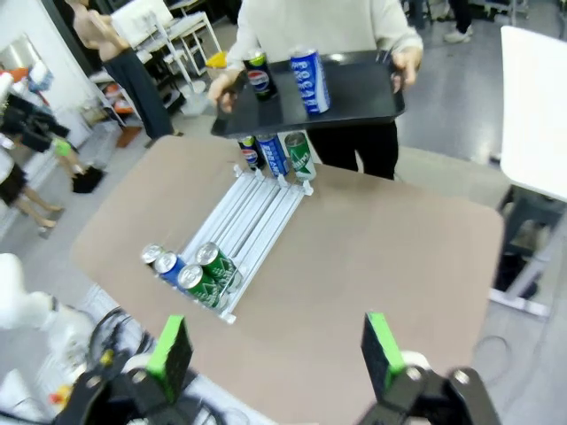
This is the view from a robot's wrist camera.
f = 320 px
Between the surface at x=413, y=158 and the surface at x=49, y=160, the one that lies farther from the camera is the surface at x=49, y=160.
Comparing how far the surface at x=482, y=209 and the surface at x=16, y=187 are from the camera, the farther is the surface at x=16, y=187.
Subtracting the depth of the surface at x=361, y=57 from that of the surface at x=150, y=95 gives 1.6 m.
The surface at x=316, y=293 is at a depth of 0.6 m.
